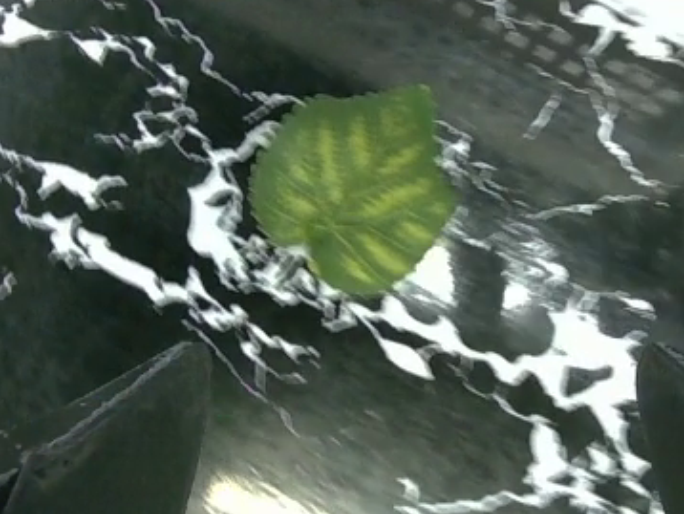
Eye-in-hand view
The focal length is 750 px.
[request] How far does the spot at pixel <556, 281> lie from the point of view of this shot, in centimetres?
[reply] 21.8
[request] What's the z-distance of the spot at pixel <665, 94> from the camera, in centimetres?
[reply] 21.3
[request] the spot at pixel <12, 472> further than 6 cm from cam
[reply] Yes.
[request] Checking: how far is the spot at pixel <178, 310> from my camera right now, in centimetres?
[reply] 22.0
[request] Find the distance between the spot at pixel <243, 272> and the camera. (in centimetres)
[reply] 21.8
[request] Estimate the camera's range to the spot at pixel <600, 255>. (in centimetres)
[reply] 21.7
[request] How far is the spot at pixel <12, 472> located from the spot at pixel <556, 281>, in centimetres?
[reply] 16.5
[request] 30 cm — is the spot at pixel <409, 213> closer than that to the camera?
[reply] Yes.
